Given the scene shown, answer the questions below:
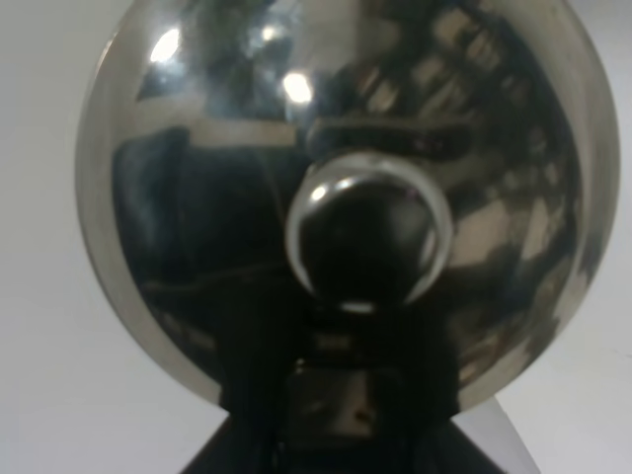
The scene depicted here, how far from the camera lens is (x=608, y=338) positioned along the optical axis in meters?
0.278

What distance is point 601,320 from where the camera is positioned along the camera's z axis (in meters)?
0.272

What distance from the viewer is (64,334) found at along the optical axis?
311 millimetres

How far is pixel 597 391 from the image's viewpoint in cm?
31.9

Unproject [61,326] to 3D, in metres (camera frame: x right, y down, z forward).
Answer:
(-0.133, 0.044, 0.310)

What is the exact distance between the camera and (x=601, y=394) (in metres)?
0.320

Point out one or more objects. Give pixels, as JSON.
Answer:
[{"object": "stainless steel teapot", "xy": [346, 189]}]

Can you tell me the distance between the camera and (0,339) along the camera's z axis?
311 millimetres

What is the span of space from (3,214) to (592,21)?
26.3 cm

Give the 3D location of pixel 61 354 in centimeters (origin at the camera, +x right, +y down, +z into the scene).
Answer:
(-13.5, 5.8, 31.4)

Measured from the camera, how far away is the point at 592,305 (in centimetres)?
26.8

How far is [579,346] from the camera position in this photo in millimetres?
300
